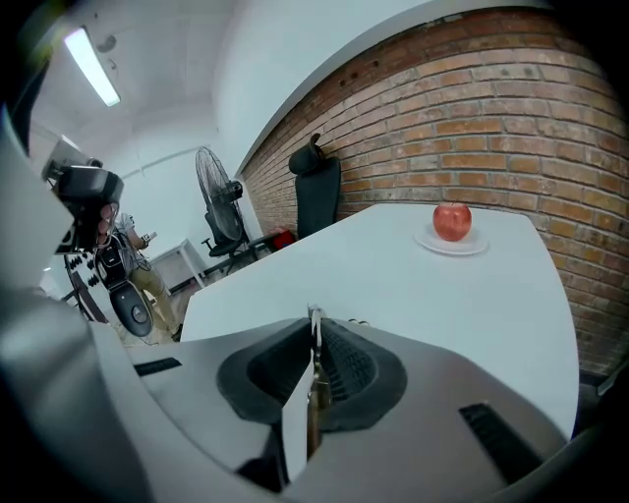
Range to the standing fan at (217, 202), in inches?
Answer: 42.0 in.
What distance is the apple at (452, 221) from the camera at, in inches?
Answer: 8.9 in.
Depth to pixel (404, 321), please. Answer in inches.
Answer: 6.0 in.
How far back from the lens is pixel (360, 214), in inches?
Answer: 23.2 in.
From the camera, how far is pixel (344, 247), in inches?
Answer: 14.5 in.
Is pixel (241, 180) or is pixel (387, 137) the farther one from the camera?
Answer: Pixel (241, 180).
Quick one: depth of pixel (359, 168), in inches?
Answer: 27.0 in.
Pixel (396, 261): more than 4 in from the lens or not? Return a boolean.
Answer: True
